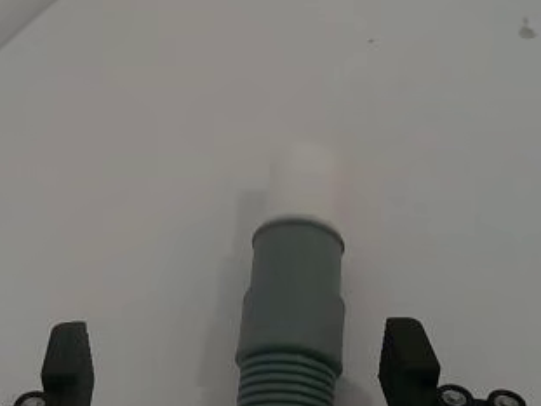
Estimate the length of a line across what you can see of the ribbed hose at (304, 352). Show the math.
True size ~ 2.5 cm
Endpoints: (237, 349), (342, 354)
Size in pixels = sqrt((342 - 237)**2 + (354 - 349)**2) = 105 px
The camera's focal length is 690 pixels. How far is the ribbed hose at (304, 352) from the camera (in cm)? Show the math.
Distance = focal length * true size / size in pixels = 690 * 2.5 / 105 = 16.4 cm
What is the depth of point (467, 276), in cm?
19.0
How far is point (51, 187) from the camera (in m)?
0.236
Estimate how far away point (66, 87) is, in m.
0.266
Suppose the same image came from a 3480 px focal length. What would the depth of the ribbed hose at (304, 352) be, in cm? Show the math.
Distance = focal length * true size / size in pixels = 3480 * 2.5 / 105 = 82.9 cm
